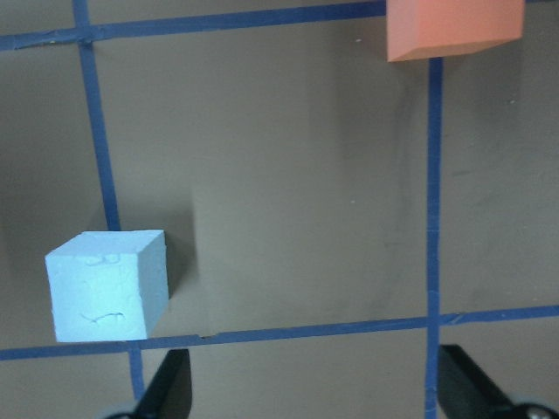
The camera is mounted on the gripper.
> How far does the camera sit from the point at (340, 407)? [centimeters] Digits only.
34.2
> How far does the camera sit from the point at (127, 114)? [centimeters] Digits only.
28.7
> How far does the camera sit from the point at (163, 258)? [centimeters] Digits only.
30.4
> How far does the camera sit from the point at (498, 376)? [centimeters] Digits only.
33.7
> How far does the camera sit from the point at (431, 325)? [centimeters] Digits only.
32.6
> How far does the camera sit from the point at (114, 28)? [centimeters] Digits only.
27.4
